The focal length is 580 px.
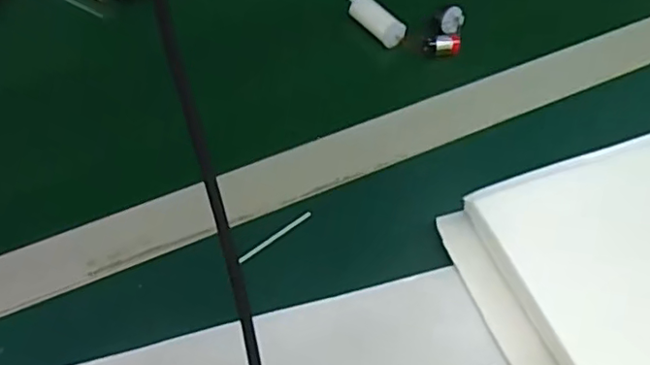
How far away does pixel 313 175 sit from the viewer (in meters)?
0.423

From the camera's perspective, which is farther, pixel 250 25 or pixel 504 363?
pixel 250 25

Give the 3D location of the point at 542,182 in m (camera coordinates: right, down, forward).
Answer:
(0.138, 0.001, 0.398)

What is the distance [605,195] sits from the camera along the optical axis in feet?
1.341

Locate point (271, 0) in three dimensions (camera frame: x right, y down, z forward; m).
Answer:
(-0.051, -0.163, 0.531)

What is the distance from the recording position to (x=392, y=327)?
1.180ft

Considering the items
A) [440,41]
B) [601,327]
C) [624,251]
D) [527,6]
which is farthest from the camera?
[527,6]

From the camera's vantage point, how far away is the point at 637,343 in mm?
346

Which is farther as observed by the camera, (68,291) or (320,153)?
(320,153)

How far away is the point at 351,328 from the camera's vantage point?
352mm

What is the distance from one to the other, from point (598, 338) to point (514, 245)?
0.067 m

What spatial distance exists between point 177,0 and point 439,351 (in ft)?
1.147

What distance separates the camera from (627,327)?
35.1 cm

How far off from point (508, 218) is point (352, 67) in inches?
8.69

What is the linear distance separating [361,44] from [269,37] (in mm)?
84

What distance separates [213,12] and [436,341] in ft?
1.074

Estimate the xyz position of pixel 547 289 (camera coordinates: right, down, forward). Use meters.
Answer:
(0.127, 0.063, 0.354)

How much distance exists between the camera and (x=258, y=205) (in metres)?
0.408

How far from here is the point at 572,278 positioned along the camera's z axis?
1.201 feet

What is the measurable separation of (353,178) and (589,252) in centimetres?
15.5

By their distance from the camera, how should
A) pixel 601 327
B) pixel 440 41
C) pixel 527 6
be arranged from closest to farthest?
1. pixel 601 327
2. pixel 440 41
3. pixel 527 6

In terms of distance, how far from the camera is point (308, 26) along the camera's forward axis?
53.4 centimetres
